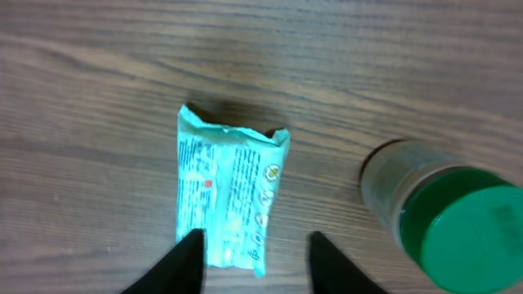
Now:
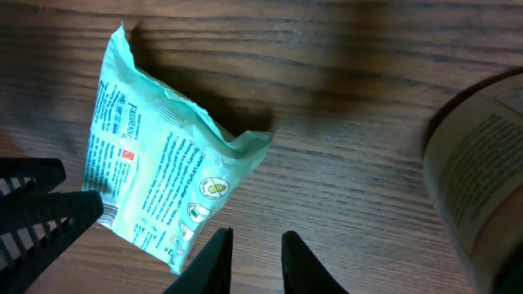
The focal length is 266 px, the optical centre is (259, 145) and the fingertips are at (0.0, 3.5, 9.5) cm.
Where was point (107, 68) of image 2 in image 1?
[182, 132]
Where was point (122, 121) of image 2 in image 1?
[202, 159]
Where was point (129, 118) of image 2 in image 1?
[206, 154]
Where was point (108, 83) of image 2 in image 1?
[186, 140]
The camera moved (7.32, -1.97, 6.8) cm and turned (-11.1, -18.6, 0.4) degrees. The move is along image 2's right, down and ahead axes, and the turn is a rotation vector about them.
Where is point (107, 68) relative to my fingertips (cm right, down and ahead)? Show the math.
Match in image 1: (182, 132)
Lens distortion: small
Corrected for the turn = (182, 132) rotated by (11.1, 18.6, -0.4) degrees = (270, 81)
Shift in x = 270 - 107 = 163 px
Pixels from centre = 270 - 259 = 11 px
Depth = (focal length * move right - pixels from centre * move ahead) / shift = (266 * 7.32 - 11 * 6.8) / 163 = (1947.12 - 74.8) / 163 = 1872.32 / 163 = 11.5 cm
Right of the camera = (x - centre x) * depth / focal length = (107 - 259) * 11.5 / 266 = -6.6 cm
Down from the camera = (y - centre y) * depth / focal length = (68 - 145) * 11.5 / 266 = -3.3 cm
Offset = (right, down, depth) - fingertips = (-6.6, -3.3, 11.5) - (0.0, 3.5, 9.5) = (-6.6, -6.8, 2.0) cm
Between the fingers? no
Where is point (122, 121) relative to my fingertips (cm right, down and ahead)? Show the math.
Match in image 1: (202, 159)
Lens distortion: small
Corrected for the turn = (202, 159) rotated by (11.1, 18.6, -0.4) degrees = (289, 107)
Shift in x = 289 - 122 = 167 px
Pixels from centre = 289 - 259 = 30 px
Depth = (focal length * move right - pixels from centre * move ahead) / shift = (266 * 7.32 - 30 * 6.8) / 167 = (1947.12 - 204) / 167 = 1743.12 / 167 = 10.4 cm
Right of the camera = (x - centre x) * depth / focal length = (122 - 259) * 10.4 / 266 = -5.4 cm
Down from the camera = (y - centre y) * depth / focal length = (121 - 145) * 10.4 / 266 = -0.9 cm
Offset = (right, down, depth) - fingertips = (-5.4, -0.9, 10.4) - (0.0, 3.5, 9.5) = (-5.4, -4.4, 0.9) cm
Between the fingers? no
